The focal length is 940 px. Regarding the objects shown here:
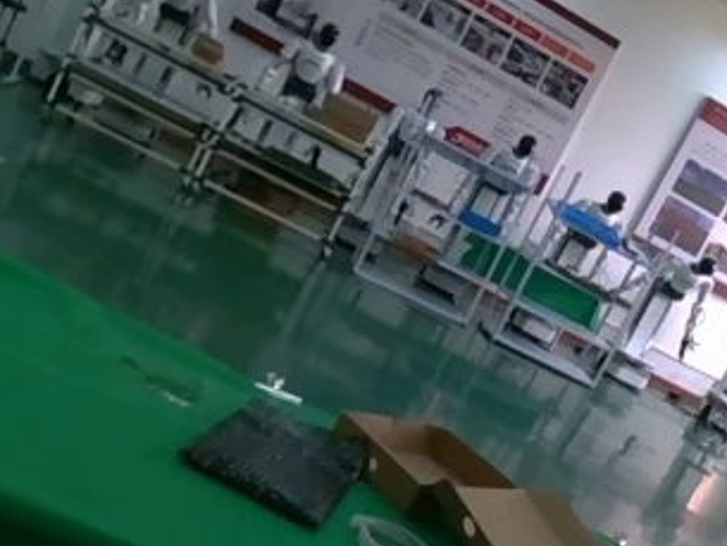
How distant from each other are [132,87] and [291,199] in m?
1.325

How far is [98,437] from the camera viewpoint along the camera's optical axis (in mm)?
1015

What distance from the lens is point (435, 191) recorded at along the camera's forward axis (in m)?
7.412

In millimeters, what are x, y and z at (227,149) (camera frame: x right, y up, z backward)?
(-942, 874, -6955)

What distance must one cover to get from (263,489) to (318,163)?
612.7 cm

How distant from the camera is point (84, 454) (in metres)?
0.969

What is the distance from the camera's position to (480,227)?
6969 mm

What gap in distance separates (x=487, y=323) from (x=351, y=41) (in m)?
2.581

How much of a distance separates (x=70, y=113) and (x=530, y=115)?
11.804 ft

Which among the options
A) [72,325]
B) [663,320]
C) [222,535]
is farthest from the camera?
[663,320]

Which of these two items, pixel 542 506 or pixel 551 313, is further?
pixel 551 313

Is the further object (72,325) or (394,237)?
(394,237)

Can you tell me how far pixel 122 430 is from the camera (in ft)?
3.452

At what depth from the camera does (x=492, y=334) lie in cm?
685.9

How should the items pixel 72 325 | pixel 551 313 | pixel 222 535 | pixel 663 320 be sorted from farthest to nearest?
pixel 663 320 > pixel 551 313 > pixel 72 325 > pixel 222 535

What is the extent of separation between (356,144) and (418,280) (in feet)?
3.588

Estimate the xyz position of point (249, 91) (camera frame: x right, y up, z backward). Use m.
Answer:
(-0.784, 1.273, -6.903)

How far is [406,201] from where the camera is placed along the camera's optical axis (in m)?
7.209

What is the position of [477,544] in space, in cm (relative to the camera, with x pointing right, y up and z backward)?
(13.8, -32.8, -110.7)

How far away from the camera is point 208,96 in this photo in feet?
23.591

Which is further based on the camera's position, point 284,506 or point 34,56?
point 34,56

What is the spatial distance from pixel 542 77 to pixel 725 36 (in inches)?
65.66

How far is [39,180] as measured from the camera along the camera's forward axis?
530.7 cm
